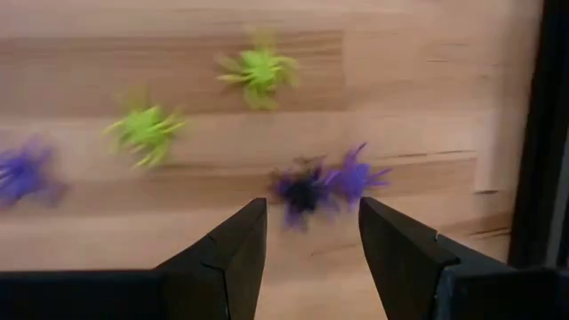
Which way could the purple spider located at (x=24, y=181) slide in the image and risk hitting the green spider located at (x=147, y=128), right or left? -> Right
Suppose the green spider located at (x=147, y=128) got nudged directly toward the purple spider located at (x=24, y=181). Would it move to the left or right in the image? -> Left
